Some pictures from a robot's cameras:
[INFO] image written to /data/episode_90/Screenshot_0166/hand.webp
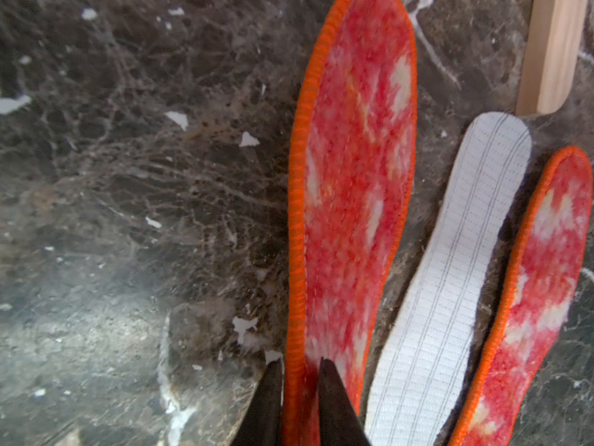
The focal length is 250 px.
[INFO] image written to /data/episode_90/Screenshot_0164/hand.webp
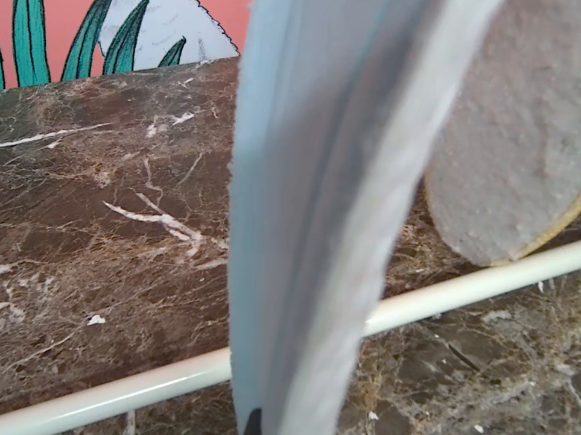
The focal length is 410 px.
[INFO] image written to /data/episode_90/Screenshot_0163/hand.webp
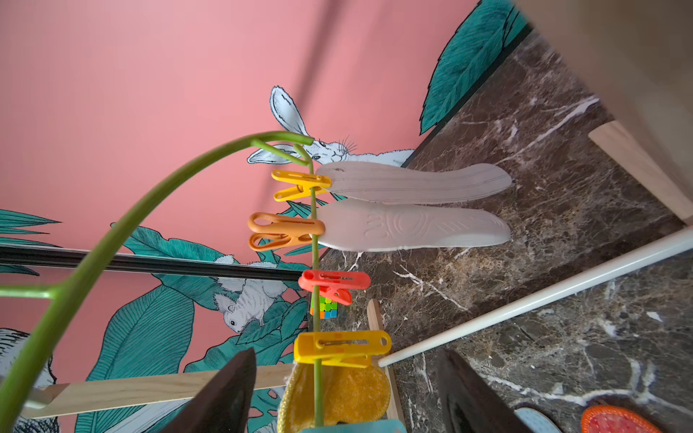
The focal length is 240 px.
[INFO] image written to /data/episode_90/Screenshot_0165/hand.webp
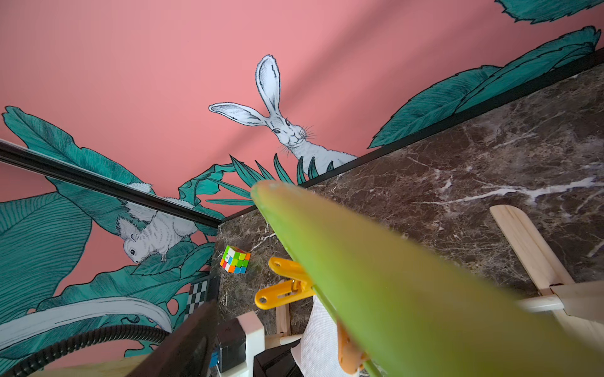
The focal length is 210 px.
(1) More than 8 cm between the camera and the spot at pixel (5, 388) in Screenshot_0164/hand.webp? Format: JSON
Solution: {"result": true}
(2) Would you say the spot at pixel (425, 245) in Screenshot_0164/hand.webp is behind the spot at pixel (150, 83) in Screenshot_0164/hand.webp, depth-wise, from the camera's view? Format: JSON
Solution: {"result": false}
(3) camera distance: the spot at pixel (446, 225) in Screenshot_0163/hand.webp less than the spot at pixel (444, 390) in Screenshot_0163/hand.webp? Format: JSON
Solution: {"result": false}
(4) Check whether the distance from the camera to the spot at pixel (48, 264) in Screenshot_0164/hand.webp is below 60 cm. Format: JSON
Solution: {"result": true}
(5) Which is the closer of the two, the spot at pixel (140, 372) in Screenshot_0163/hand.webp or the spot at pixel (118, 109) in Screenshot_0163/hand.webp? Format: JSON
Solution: {"result": "spot at pixel (118, 109) in Screenshot_0163/hand.webp"}
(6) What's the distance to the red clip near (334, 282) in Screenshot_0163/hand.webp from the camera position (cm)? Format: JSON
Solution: {"result_cm": 16.1}
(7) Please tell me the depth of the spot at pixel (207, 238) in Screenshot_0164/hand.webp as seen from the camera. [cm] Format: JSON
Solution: {"result_cm": 25.7}
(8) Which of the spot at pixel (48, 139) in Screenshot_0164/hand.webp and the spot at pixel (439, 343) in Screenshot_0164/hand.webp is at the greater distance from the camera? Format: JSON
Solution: {"result": "spot at pixel (48, 139) in Screenshot_0164/hand.webp"}
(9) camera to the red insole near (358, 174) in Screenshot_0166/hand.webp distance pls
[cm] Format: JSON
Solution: {"result_cm": 11.6}
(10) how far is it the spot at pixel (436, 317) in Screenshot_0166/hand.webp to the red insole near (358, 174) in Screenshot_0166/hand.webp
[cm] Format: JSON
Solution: {"result_cm": 10.3}
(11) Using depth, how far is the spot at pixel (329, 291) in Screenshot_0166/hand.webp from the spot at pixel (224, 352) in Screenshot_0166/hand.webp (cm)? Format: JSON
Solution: {"result_cm": 5.6}
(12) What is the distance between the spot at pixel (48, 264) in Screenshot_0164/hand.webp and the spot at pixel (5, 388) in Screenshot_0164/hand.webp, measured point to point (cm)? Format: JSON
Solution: {"result_cm": 7.0}
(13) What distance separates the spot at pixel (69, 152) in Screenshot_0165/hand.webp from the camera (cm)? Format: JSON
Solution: {"result_cm": 52.6}
